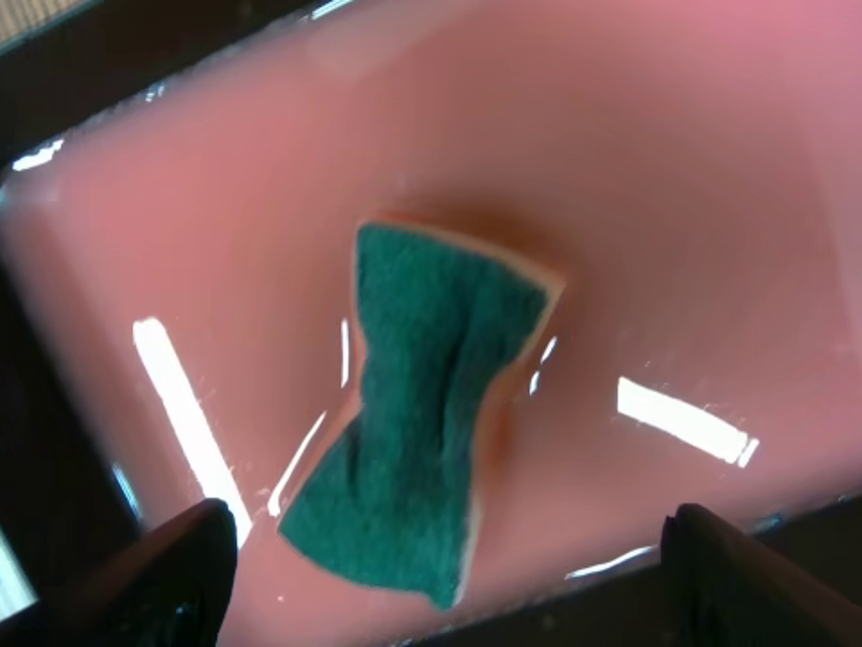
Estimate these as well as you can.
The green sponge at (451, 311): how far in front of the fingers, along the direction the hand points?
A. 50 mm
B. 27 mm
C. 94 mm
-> A
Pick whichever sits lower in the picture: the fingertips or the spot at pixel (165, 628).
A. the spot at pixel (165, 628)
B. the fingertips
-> A
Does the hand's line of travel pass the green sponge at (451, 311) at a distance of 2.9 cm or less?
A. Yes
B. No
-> A
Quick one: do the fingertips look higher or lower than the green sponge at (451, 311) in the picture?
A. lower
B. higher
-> A
